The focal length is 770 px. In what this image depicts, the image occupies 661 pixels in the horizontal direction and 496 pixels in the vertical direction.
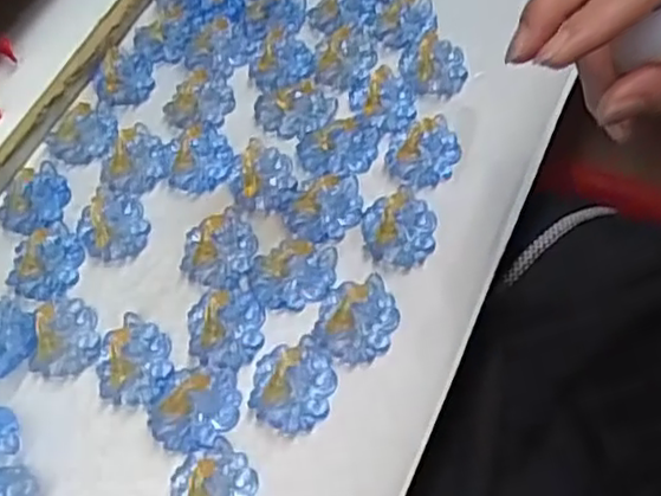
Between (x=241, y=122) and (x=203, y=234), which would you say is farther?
(x=241, y=122)

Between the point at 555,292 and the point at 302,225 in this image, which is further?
the point at 555,292

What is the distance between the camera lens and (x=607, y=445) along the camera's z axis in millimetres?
381

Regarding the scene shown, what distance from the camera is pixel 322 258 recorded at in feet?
1.065

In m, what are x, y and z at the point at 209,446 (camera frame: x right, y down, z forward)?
(-0.045, 0.074, 0.283)

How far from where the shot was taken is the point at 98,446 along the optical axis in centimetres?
28.6

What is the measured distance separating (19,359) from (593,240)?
32.2cm

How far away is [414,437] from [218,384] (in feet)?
0.250

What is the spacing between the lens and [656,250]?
0.448 meters

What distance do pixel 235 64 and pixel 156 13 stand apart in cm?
5.5

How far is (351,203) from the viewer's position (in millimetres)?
343

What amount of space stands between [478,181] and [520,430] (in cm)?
12.8

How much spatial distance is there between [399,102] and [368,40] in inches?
1.68

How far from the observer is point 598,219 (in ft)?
1.551

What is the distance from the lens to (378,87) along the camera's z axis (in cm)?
36.9

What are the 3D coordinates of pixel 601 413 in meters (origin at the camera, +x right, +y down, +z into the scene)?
(0.128, 0.080, 0.390)

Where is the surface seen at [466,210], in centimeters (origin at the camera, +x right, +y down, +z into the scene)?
(5.7, -1.6, 34.2)

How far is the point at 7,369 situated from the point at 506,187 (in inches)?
8.87

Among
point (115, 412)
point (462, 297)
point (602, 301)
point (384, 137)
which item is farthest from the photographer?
point (602, 301)

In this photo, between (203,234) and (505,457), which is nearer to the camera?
(203,234)

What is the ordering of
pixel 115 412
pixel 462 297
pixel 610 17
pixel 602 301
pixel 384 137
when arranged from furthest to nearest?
pixel 602 301, pixel 384 137, pixel 462 297, pixel 115 412, pixel 610 17

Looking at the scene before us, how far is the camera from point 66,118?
0.361 m

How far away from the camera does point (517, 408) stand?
39.7 cm
